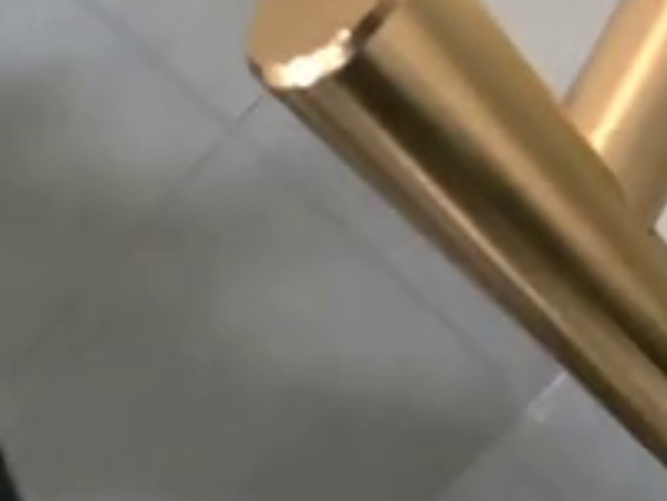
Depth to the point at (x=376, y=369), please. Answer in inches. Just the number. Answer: 31.5
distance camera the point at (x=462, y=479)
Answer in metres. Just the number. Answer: 0.904
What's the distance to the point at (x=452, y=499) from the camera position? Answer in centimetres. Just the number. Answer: 91.3
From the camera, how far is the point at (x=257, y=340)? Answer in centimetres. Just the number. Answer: 75.4
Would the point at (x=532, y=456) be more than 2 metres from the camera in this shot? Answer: no
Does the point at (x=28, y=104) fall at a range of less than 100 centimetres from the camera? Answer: yes
